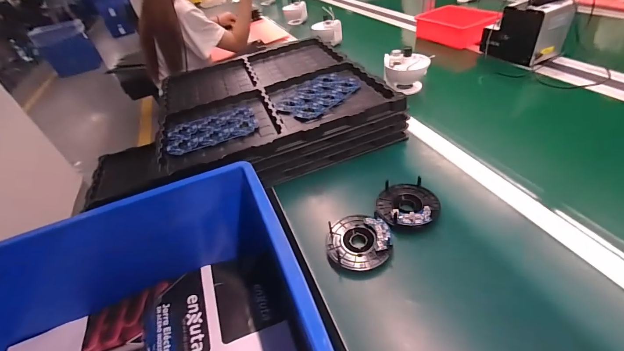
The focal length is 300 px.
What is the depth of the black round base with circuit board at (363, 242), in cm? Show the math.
Edges: (325, 247), (392, 247)
Actual size ≈ 10.6 cm
Size in pixels = 392 - 325 = 67 px
Depth = focal length × actual size / size in pixels = 300 × 10.6 / 67 = 47.5 cm
